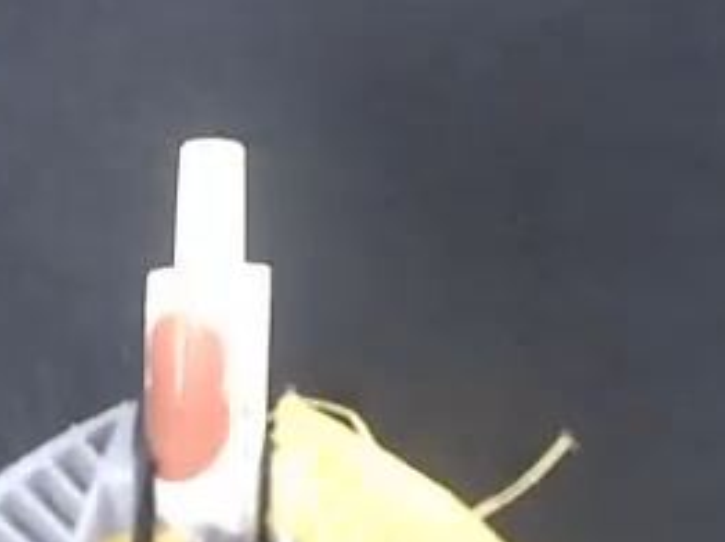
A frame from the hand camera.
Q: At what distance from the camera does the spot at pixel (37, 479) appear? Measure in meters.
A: 0.13
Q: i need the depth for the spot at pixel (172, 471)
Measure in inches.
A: 5
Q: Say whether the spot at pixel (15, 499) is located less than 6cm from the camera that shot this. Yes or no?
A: No
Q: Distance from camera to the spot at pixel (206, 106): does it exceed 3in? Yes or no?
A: Yes
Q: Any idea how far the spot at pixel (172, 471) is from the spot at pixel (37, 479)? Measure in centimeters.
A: 2
